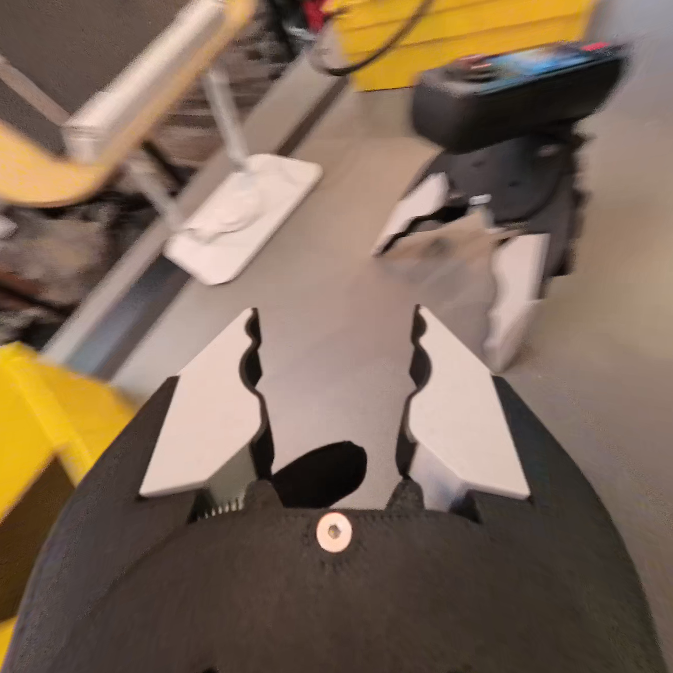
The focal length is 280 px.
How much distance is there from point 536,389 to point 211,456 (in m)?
0.23

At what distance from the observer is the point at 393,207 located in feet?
1.08

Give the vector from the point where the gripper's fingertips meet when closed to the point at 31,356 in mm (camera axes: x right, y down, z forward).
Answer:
(-307, 36, 132)

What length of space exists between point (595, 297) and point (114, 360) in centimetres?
53.0

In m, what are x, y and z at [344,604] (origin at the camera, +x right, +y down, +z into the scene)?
(0.001, 0.039, 0.041)

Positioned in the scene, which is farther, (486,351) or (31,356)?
(31,356)

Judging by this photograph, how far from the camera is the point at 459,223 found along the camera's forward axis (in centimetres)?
29.1

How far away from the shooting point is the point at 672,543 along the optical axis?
0.16 m

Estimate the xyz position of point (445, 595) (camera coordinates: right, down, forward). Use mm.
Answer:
(16, 39, 42)

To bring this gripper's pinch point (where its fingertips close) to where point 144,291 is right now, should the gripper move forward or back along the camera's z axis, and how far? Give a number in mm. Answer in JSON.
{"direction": "forward", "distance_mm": 271}

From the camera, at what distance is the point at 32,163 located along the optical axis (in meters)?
0.23

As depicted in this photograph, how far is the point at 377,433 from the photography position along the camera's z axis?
0.762 feet

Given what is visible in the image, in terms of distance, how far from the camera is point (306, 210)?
37.7cm

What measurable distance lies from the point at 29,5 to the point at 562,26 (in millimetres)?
479

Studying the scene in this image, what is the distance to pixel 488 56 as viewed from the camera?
5.05 inches

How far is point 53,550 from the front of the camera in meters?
0.05

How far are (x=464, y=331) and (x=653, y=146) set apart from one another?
0.804ft

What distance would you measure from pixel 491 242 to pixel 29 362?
0.46 m

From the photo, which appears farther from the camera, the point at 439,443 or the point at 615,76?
the point at 615,76

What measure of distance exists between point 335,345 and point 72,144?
27.7cm

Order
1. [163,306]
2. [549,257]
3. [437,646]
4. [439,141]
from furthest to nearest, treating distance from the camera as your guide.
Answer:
1. [163,306]
2. [549,257]
3. [439,141]
4. [437,646]

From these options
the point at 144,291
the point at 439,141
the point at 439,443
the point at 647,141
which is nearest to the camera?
the point at 439,443

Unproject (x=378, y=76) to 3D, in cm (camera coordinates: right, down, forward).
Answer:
(6.2, -38.3, 41.6)

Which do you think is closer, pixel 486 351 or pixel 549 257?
pixel 549 257

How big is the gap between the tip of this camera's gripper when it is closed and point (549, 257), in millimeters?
136

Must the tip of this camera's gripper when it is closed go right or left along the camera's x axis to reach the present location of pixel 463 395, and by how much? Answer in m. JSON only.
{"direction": "right", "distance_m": 0.037}

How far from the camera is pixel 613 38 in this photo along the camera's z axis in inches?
12.84
